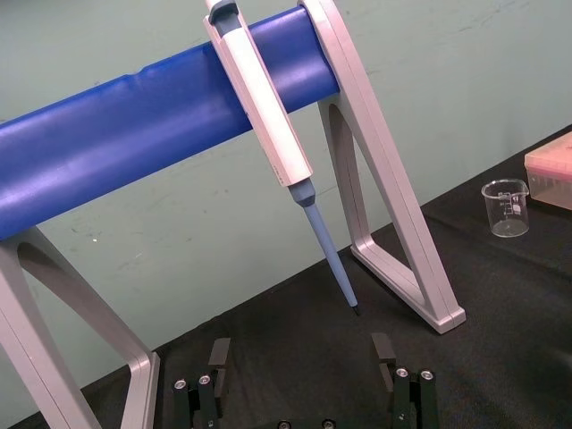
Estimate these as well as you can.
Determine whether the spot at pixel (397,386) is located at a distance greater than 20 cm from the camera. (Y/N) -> N
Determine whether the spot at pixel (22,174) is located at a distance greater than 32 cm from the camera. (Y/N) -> N
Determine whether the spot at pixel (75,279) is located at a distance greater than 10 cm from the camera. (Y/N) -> Y
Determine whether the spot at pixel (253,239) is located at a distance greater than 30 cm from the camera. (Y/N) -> Y
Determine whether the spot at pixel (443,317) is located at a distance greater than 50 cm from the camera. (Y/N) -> N
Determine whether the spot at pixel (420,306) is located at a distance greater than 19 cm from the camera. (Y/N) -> Y
